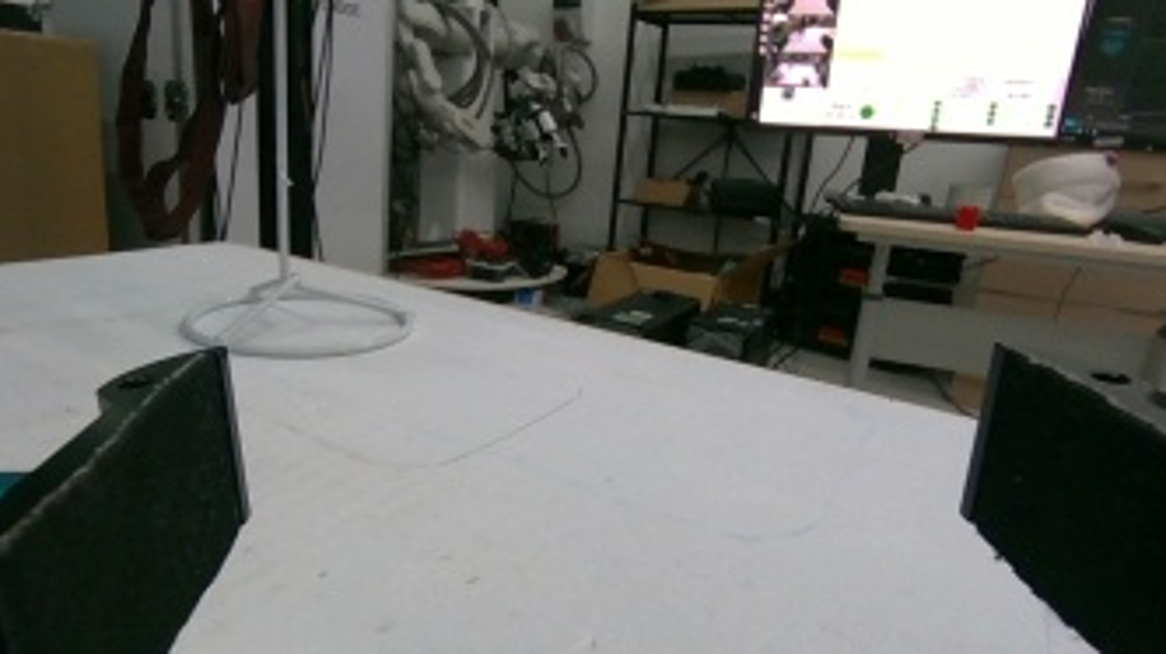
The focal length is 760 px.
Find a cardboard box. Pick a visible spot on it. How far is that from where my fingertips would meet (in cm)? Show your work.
Where the fingertips would meet: pixel (581, 389), depth ~ 11.2 cm
Cardboard box: pixel (709, 278), depth ~ 260.5 cm
Ahead = object depth - fingertip depth = 260.5 - 11.2 = 249.3 cm
Right of the fingertips ~ 63.2 cm
Down from the fingertips ~ -23.5 cm
Straight-line distance = sqrt(ahead**2 + right**2 + down**2) = sqrt(249.3**2 + 63.2**2 + (-23.5)**2) = 258.3 cm
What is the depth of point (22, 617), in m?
0.06
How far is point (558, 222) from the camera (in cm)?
375.5
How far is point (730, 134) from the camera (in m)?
3.33
